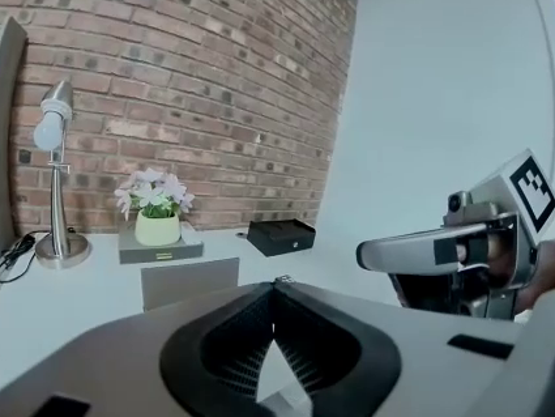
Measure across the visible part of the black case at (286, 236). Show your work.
Physical size ≈ 26.8 cm
Edge pixels: (248, 239), (315, 235)
Size in the image = sqrt((315 - 248)^2 + (239 - 235)^2) = 67 px
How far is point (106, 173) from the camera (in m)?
0.50
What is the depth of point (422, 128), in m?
0.77
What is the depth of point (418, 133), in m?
0.78
